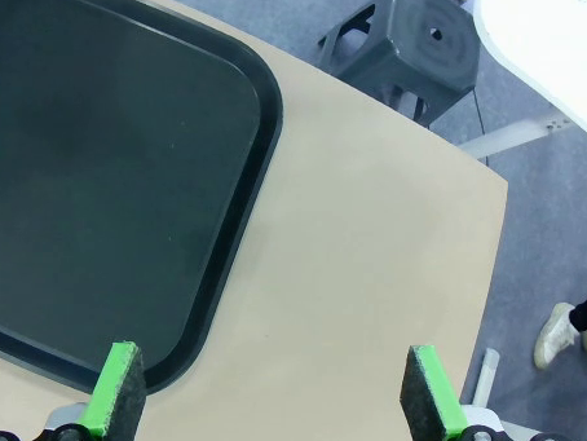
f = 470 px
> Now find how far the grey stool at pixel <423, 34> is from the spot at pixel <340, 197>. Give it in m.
About 0.801 meters, straight-line.
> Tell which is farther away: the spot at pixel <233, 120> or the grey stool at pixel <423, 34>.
I think the grey stool at pixel <423, 34>.
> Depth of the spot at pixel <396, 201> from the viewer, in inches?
Somewhere near 15.0 inches.
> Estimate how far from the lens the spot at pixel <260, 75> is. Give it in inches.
That's 13.4 inches.
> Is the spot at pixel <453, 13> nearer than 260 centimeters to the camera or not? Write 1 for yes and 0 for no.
1
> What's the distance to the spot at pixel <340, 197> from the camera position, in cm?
Around 36.4 centimeters.
